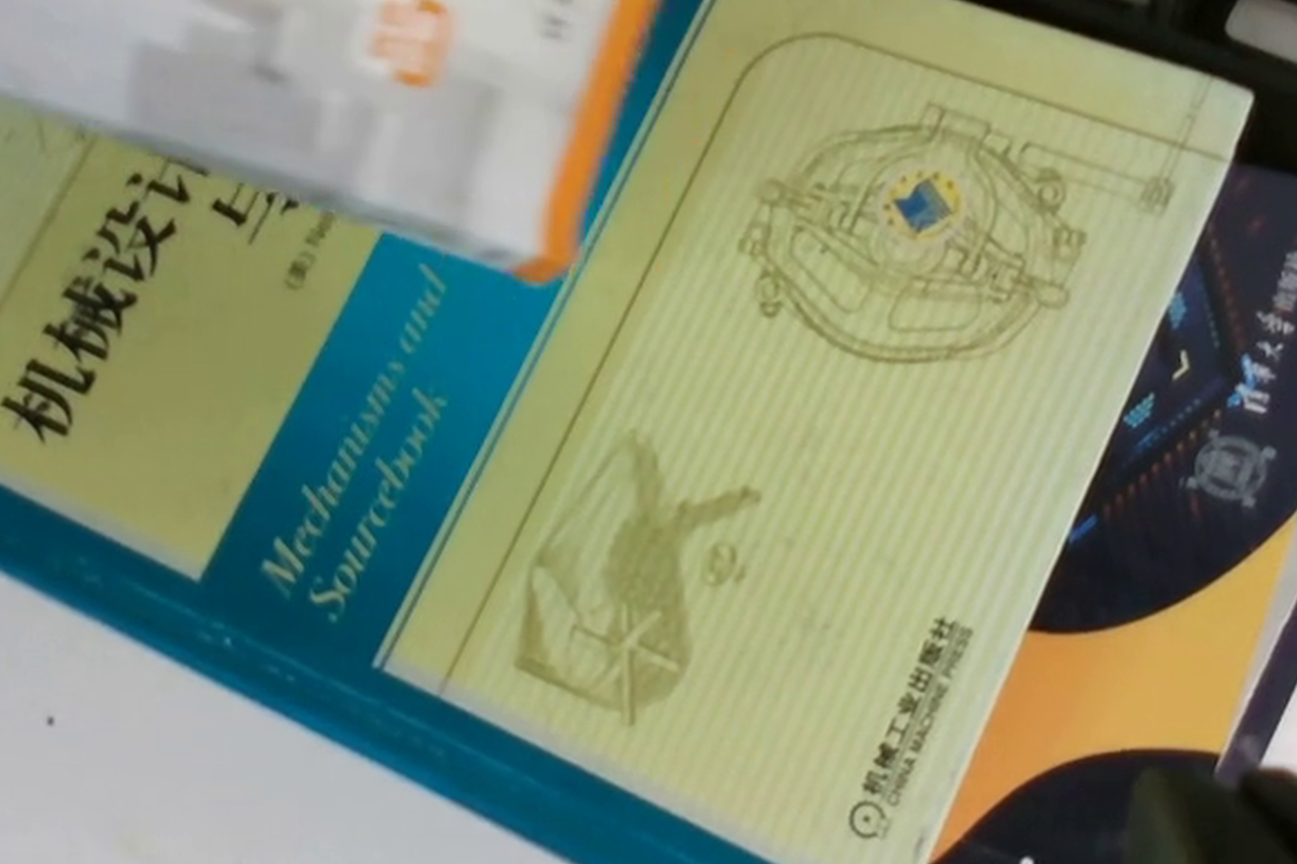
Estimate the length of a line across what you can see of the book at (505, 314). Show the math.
Actual span ≈ 22.1 cm
Edge pixels: (105, 141), (1056, 552)
Span in pixels = √((1056 − 105)² + (552 − 141)²) = 1036 px
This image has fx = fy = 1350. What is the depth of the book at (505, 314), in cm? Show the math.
Distance from the camera = focal length × actual span / span in pixels = 1350 × 22.1 / 1036 = 28.8 cm
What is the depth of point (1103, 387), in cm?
25.8
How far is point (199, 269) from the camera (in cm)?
29.0
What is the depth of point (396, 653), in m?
0.266
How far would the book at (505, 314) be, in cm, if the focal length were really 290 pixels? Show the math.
Distance from the camera = focal length × actual span / span in pixels = 290 × 22.1 / 1036 = 6.2 cm
